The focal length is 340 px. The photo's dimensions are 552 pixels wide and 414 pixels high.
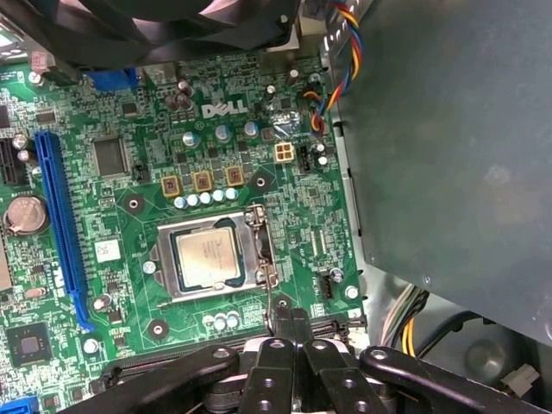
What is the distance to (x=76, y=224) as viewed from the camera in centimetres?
19.6

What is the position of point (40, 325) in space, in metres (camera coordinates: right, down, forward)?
(-0.135, 0.065, 0.195)

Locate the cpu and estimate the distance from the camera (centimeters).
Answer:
[208, 255], 19.8 centimeters

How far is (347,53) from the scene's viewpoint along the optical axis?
7.43 inches

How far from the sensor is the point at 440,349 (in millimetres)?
231

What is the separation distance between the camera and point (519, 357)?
23.3cm

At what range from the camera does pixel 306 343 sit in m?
0.12

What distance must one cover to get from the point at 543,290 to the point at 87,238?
21.0cm

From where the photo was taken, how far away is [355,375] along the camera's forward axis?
0.302 ft

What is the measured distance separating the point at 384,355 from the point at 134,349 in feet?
0.51

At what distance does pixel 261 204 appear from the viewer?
0.20m

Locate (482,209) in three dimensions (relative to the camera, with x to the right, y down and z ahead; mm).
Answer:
(65, -1, 105)

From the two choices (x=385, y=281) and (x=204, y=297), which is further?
(x=385, y=281)

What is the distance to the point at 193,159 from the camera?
202mm

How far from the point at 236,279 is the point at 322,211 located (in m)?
0.07

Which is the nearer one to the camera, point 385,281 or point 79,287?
point 79,287

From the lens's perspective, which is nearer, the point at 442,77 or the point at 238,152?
the point at 442,77

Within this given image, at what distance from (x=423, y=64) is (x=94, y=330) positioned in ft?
0.71
